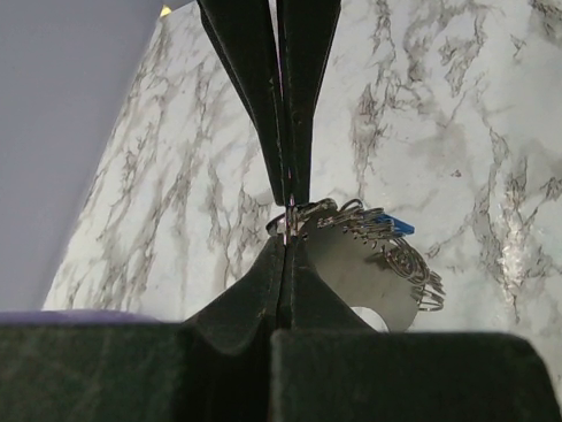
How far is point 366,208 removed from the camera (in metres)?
0.407

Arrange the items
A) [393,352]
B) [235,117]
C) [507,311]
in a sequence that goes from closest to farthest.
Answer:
[393,352], [507,311], [235,117]

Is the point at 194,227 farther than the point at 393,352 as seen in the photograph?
Yes

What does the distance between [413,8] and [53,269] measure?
24.75 inches

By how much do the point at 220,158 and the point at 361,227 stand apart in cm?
41.3

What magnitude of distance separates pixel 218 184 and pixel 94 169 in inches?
12.97

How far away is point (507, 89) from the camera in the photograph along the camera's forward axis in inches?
14.40

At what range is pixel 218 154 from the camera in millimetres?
574

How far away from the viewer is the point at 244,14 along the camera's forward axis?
0.359ft

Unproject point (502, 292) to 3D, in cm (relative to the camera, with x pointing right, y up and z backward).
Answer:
(15.6, -5.7, -30.8)

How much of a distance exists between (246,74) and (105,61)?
2.544 feet

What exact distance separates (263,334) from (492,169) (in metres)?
0.325

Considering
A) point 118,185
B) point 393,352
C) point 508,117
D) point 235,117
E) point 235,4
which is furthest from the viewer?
point 118,185

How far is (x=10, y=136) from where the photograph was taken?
0.673 metres

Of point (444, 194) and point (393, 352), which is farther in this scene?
point (444, 194)

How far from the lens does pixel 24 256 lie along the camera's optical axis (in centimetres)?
68.2

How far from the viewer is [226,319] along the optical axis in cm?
8.4

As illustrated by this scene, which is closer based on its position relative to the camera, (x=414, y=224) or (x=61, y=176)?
(x=414, y=224)

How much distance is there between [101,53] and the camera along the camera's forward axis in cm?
79.6

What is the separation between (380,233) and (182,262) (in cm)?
38.0

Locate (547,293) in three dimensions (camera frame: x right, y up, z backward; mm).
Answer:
(178, -55, -290)

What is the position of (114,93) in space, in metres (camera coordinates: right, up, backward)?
(-0.296, 0.209, -0.810)

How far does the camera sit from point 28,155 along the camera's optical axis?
0.692 m
